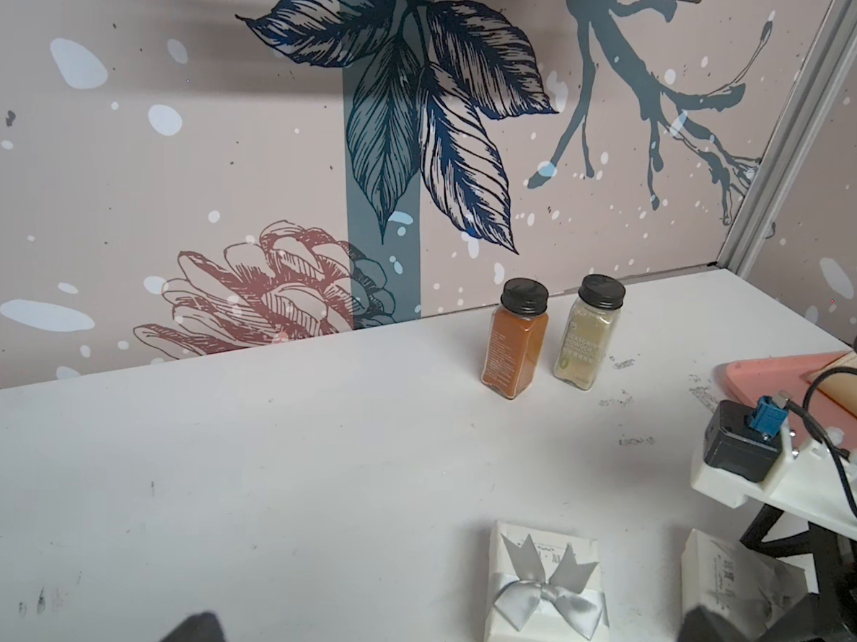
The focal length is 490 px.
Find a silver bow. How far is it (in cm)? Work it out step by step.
Position in the image: (532, 586)
Opposite edges: (495, 579), (602, 593)
Span in the image = √((602 − 495)² + (593 − 579)²) = 108 px
Real span ≈ 6.8 cm
Depth = focal length × real span / span in the image = 490 × 6.8 / 108 = 30.9 cm
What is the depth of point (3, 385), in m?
0.449
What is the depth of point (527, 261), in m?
0.661
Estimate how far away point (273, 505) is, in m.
0.371
